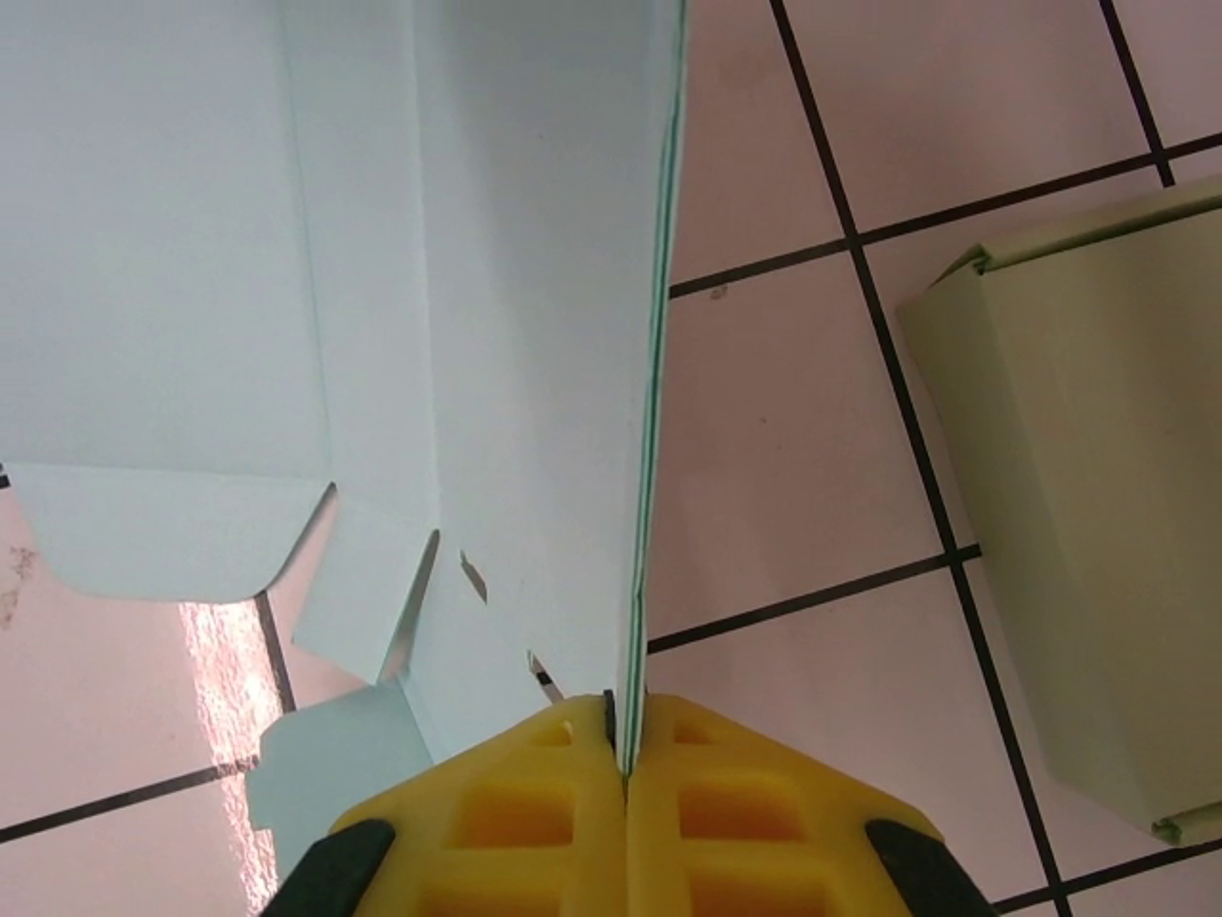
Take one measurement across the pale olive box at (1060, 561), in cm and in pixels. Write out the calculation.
Real size: about 15.2 cm
Endpoints: (1060, 224), (1060, 778)
Size in the image = 778 - 224 = 554 px
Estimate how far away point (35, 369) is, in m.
0.214
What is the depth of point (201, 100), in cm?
21.0
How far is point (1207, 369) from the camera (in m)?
0.186
